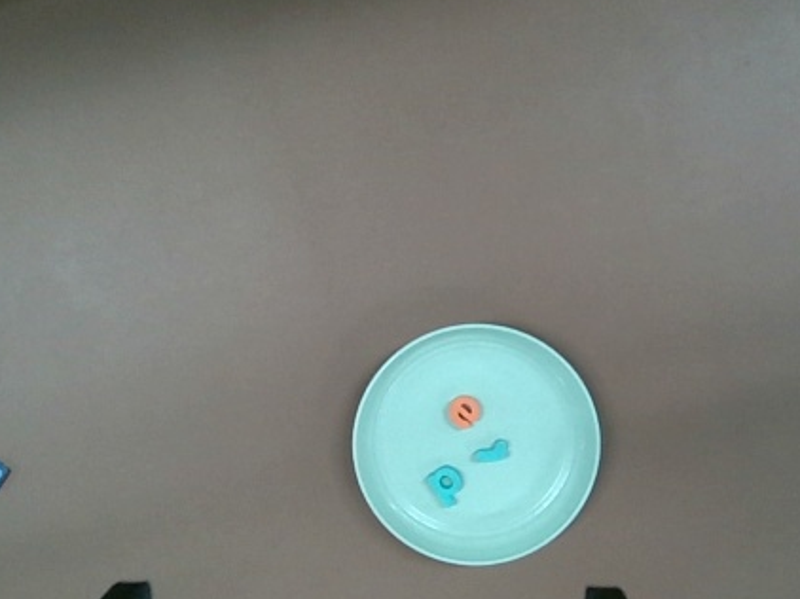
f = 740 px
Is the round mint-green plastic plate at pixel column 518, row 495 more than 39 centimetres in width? No.
